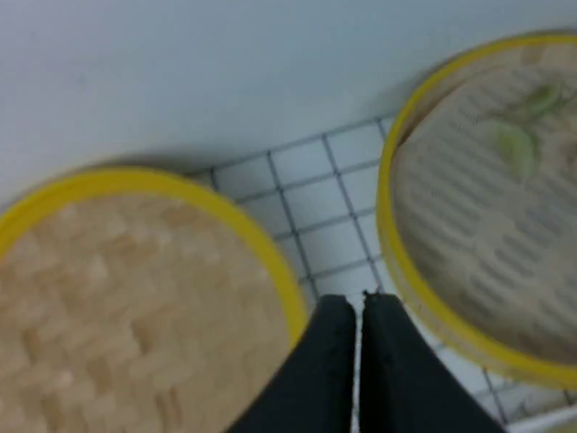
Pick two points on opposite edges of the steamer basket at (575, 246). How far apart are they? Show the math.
Physical size ≈ 24.1 cm
Edge pixels: (575, 36), (575, 388)
Size in the image = 388 − 36 = 352 px
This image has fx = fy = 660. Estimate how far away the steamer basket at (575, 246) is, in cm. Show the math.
Depth = focal length × physical size / size in the image = 660 × 24.1 / 352 = 45.2 cm
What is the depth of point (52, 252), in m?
0.46
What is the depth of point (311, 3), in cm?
35.0
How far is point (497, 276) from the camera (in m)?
0.45
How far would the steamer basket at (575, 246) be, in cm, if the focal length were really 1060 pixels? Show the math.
Depth = focal length × physical size / size in the image = 1060 × 24.1 / 352 = 72.6 cm
